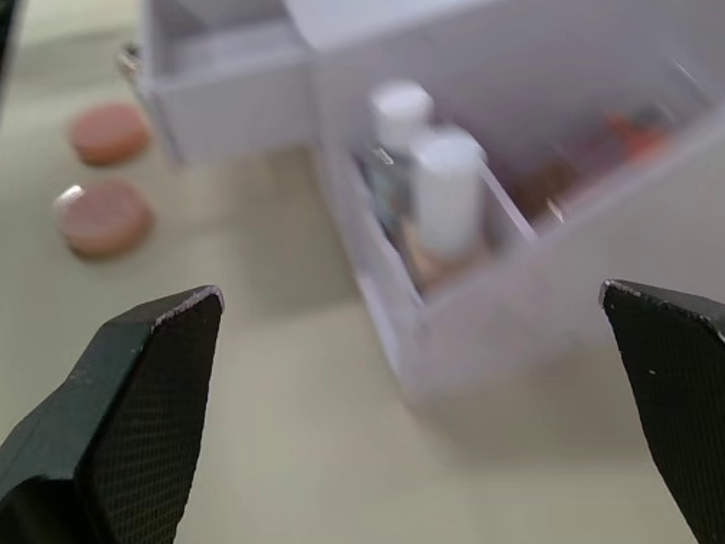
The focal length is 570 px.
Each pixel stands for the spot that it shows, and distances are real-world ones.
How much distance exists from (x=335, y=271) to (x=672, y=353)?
25.0cm

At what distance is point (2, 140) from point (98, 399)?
462 millimetres

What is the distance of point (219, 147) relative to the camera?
28.2cm

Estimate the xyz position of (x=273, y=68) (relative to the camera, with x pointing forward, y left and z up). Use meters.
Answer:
(0.258, 0.041, 0.094)

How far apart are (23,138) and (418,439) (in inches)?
14.96

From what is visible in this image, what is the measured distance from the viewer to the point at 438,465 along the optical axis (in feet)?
0.813

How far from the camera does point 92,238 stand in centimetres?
33.7

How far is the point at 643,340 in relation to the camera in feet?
0.295

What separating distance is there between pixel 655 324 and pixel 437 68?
0.212 m

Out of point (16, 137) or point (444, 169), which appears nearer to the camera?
point (444, 169)

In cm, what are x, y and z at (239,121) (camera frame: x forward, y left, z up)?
(27.4, 6.0, 7.4)

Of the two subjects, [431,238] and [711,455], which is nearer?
[711,455]

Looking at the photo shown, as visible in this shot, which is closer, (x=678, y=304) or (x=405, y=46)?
(x=678, y=304)

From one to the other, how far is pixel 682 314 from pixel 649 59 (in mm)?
271

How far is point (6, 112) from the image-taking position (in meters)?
0.457

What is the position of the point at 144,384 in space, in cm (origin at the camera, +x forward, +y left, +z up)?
(6.8, 2.6, -1.3)

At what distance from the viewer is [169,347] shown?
3.01 inches

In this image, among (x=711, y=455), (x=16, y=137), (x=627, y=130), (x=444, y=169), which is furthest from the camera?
(x=16, y=137)

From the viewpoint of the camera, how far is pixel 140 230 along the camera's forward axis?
35.1cm

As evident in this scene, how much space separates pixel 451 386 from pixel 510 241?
0.244 ft

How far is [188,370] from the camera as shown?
0.270 feet

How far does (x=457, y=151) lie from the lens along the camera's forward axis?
197mm

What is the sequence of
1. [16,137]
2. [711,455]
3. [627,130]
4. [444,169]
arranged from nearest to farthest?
[711,455]
[444,169]
[627,130]
[16,137]
